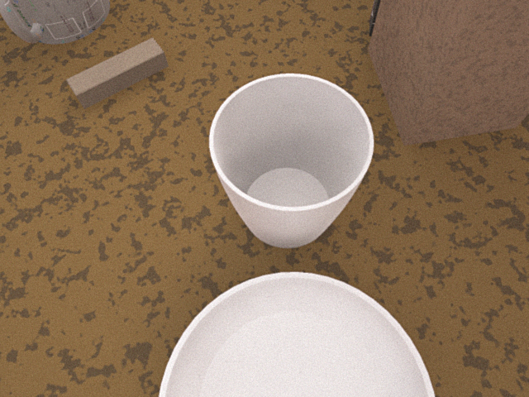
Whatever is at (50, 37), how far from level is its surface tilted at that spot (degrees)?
Around 84°.
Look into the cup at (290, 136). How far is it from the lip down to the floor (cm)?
Around 8.9 centimetres.
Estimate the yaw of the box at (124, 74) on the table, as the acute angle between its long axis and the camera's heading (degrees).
Around 58°.
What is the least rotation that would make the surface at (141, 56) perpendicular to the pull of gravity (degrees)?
Around 1°.
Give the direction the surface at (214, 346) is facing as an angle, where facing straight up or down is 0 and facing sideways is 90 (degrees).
Around 39°.
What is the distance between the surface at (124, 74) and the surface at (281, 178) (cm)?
Around 16.2 centimetres.
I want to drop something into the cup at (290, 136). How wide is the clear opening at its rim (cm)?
Around 8.8 centimetres.
